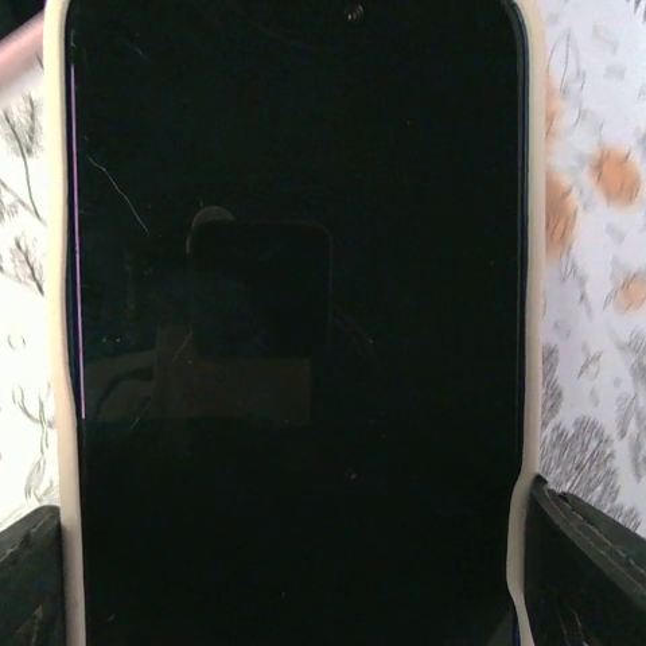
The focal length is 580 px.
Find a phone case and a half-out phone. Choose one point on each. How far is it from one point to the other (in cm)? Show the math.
Phone case: at (70, 559), depth ≈ 9.0 cm
Half-out phone: at (296, 242), depth ≈ 8.6 cm
Difference across the image ≈ 6.0 cm
Depth difference = 9.0 - 8.6 = 0.4 cm
Distance = sqrt(difference across the image^2 + depth difference^2) = sqrt(6.0^2 + 0.4^2) = 6.0 cm
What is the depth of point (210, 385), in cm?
8.6
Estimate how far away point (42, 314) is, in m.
0.172
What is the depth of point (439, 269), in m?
0.089
